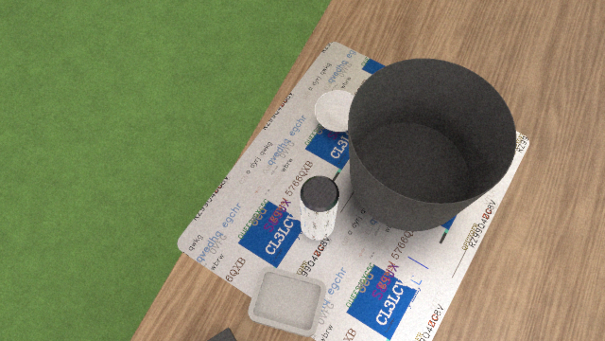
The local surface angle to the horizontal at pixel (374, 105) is 84 deg.
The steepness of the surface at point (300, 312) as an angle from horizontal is 0 deg.
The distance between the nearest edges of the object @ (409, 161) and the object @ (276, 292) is 5 in.
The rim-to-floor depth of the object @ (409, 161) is 6 in.
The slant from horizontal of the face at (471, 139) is 84 deg.
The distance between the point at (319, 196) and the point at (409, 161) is 9 in.
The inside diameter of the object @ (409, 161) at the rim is 9 in.
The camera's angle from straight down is 25 deg.
